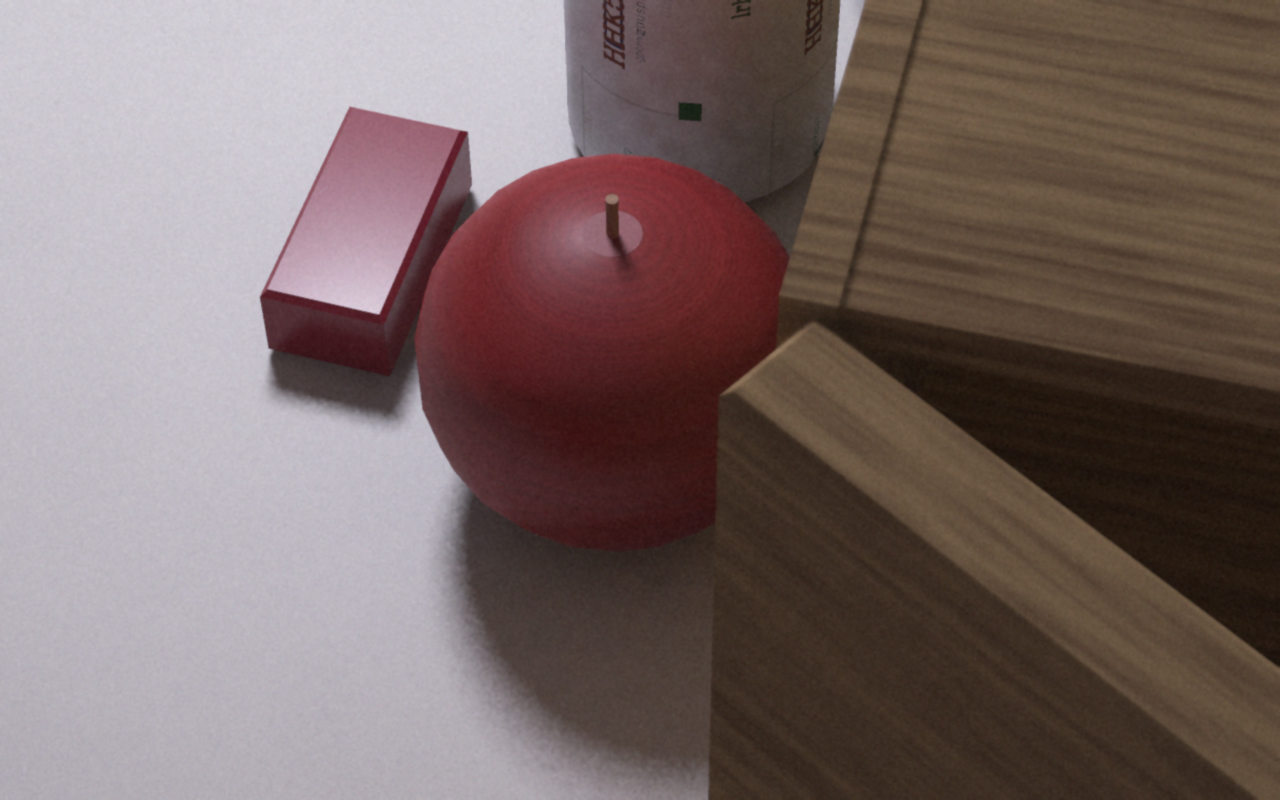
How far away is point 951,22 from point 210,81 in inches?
15.82

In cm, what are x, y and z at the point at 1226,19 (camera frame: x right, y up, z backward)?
(6.5, 4.2, -32.4)

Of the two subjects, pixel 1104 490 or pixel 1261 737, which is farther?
pixel 1104 490

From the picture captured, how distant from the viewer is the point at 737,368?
0.57 m

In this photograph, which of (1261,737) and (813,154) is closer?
(1261,737)

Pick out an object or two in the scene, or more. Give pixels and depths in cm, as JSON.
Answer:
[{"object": "block", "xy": [367, 241], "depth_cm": 64.3}]

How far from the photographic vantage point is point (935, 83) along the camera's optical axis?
0.32m

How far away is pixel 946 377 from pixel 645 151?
20.3 centimetres

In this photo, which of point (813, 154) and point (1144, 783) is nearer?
point (1144, 783)

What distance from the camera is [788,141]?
2.166 feet

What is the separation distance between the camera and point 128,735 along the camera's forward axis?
592mm

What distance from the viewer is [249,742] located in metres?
0.59

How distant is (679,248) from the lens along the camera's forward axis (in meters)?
0.57

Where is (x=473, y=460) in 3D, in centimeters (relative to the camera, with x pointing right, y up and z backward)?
(-3.3, -1.2, -58.2)

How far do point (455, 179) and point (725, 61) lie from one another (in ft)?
0.24

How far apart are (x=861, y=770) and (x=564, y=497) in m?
0.26

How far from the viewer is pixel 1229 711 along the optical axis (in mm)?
271

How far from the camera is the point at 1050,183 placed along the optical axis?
310 millimetres
